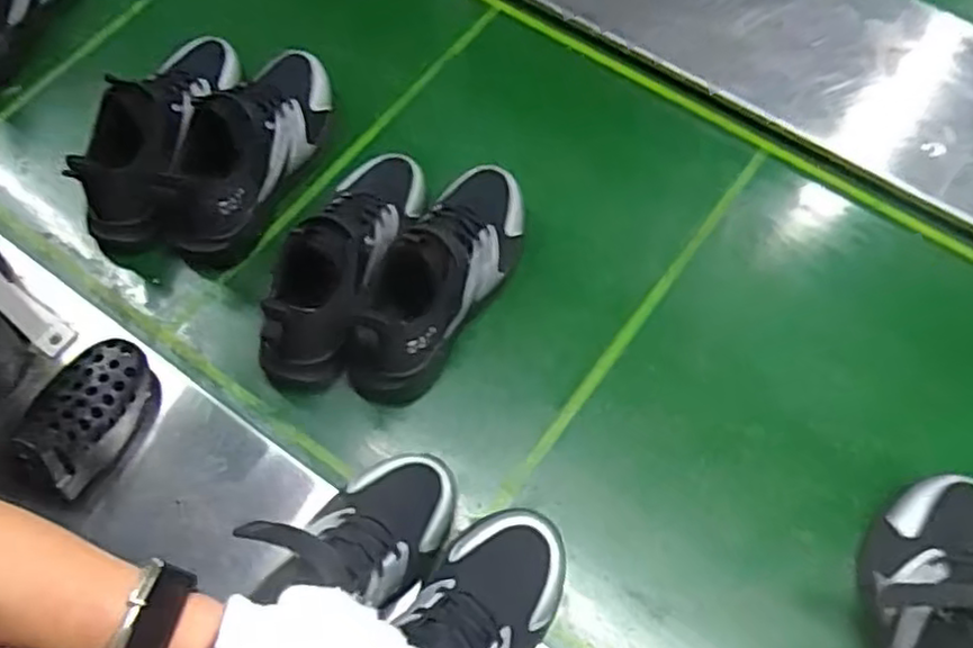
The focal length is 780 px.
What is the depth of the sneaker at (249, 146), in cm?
75.3
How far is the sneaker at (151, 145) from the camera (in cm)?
77.3
